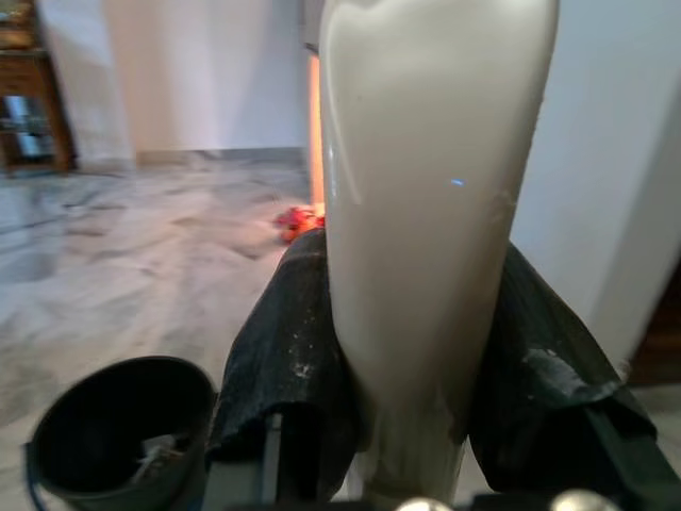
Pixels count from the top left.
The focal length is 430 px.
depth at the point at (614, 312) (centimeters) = 91
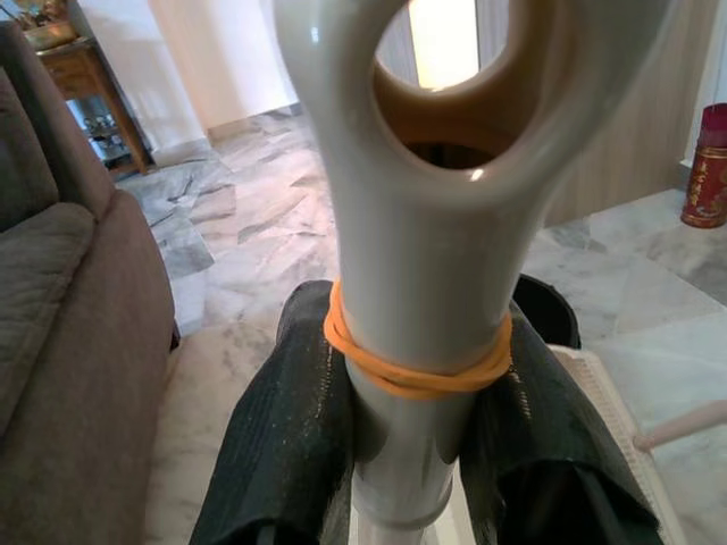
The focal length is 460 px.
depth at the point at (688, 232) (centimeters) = 129
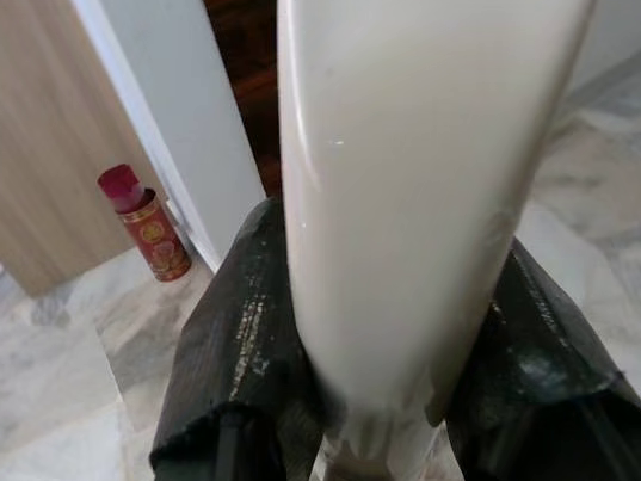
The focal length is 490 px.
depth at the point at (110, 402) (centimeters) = 101
